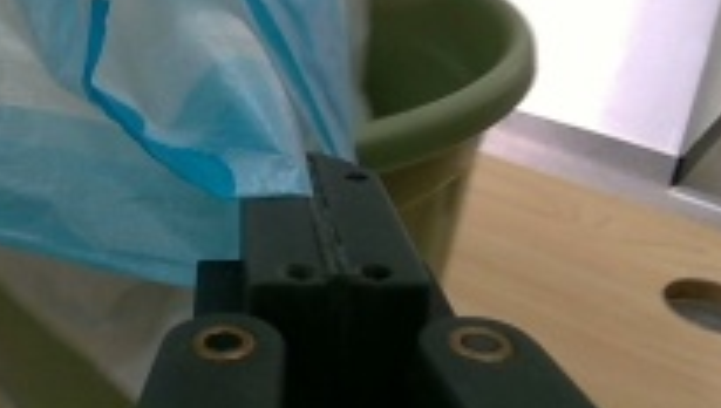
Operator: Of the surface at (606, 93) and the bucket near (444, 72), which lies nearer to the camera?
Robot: The bucket near (444, 72)
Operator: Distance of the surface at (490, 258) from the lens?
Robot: 19.0 inches
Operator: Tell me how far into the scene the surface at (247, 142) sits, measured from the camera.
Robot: 4.4 inches
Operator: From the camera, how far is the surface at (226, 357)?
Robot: 2.6 inches
